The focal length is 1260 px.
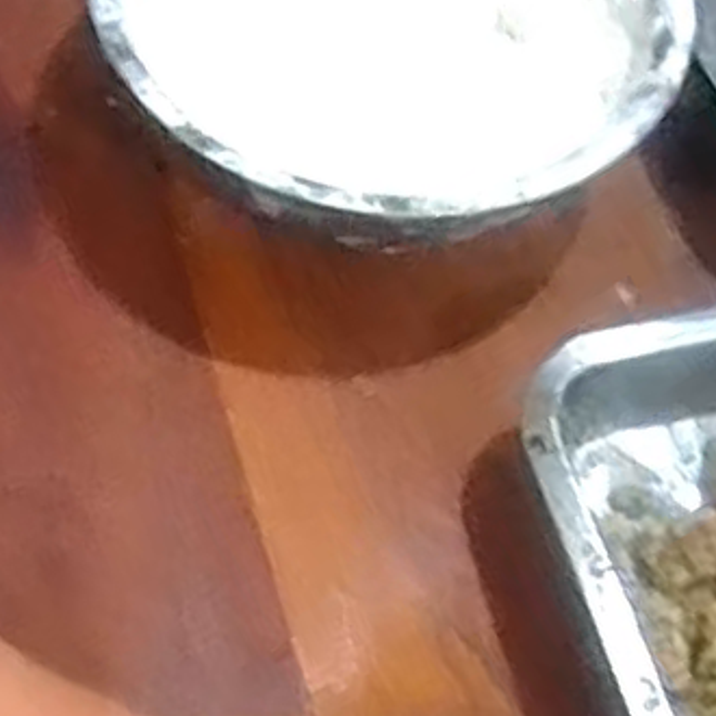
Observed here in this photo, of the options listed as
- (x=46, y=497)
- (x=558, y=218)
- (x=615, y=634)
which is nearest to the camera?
(x=615, y=634)

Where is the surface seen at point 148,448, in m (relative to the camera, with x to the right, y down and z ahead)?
(-0.077, 0.033, 0.462)

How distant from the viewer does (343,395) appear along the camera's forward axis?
19.23 inches

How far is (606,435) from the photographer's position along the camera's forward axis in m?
0.47

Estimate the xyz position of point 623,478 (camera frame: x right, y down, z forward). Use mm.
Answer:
(96, 44, 471)

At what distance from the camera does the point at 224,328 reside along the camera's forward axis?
0.49 metres

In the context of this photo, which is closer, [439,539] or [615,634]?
[615,634]

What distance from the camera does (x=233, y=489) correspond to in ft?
1.50

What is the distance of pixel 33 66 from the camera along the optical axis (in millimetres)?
547

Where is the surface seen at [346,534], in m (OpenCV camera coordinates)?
(-0.005, 0.064, 0.460)

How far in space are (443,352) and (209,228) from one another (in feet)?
0.34

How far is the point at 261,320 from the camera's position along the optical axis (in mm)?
492

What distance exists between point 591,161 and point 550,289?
7.6 centimetres

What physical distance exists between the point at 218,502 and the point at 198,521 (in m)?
0.01

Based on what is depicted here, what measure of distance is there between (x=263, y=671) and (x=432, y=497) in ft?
0.30

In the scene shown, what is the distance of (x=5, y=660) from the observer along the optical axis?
340 millimetres

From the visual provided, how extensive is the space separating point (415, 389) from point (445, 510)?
5.0 cm

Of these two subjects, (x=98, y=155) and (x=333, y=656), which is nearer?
(x=333, y=656)

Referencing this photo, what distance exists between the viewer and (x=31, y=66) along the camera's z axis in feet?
1.80

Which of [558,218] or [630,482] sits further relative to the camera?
[558,218]

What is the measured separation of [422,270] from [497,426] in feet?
0.23

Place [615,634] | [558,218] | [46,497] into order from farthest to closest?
[558,218]
[46,497]
[615,634]

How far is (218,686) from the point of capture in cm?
42.6
